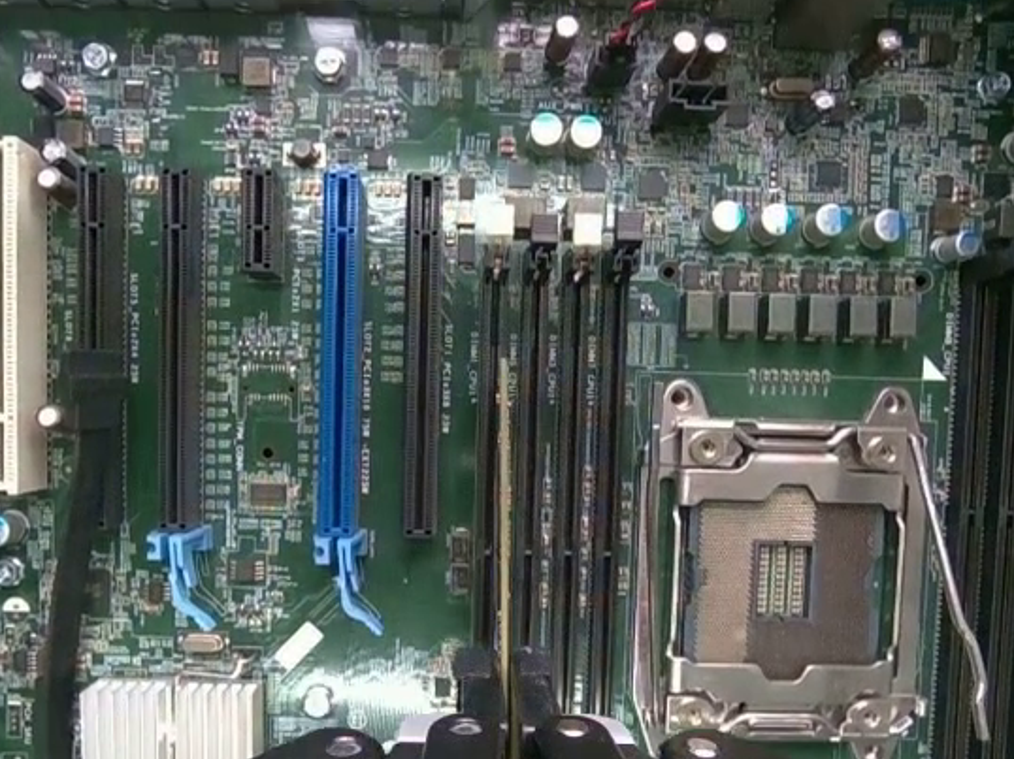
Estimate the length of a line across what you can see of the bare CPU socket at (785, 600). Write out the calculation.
Real span ≈ 8.3 cm
Edges: (782, 739), (790, 422)
Apparent span = √((790 − 782)² + (739 − 422)²) = 317 px
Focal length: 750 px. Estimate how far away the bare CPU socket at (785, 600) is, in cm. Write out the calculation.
Depth = focal length × real span ÷ apparent span = 750 × 8.3 ÷ 317 = 19.6 cm
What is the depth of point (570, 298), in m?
0.189
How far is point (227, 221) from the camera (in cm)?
19.1
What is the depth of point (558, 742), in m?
0.106
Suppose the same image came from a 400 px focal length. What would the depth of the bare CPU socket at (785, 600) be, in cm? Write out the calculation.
Depth = focal length × real span ÷ apparent span = 400 × 8.3 ÷ 317 = 10.5 cm
